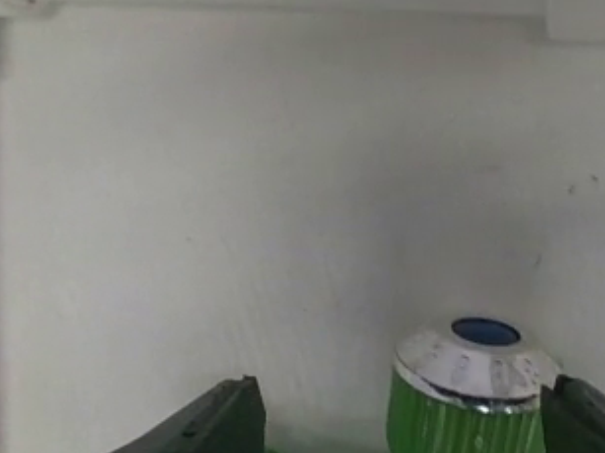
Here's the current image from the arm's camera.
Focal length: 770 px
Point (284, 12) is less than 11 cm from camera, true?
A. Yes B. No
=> B
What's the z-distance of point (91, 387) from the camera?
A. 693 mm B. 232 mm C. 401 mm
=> B
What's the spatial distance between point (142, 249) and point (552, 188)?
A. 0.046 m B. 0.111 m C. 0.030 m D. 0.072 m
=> B
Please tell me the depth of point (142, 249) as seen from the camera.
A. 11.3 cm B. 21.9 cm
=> B
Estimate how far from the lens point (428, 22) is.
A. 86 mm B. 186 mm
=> B
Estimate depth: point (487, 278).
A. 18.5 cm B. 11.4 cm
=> A
